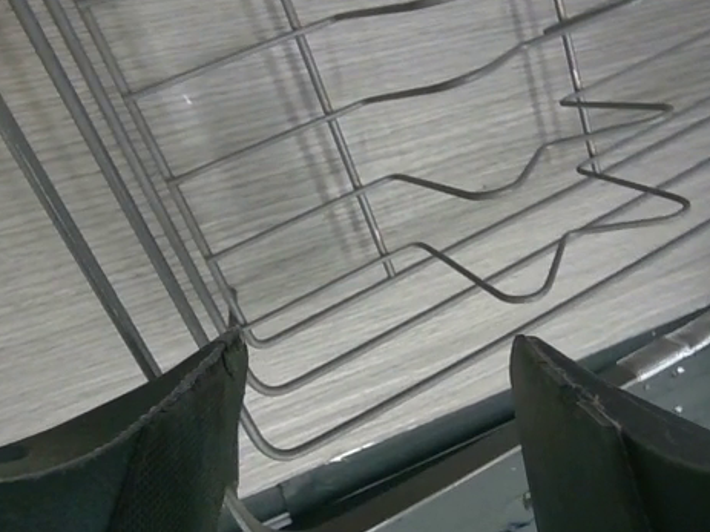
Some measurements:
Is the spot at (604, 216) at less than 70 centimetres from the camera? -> Yes.
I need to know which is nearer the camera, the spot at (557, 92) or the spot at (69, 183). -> The spot at (69, 183).
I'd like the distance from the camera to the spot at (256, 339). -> Roughly 26.0 centimetres.
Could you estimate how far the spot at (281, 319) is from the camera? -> Roughly 26.2 centimetres.
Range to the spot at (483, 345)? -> Roughly 30.2 centimetres.
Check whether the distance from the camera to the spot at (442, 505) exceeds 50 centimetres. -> No.
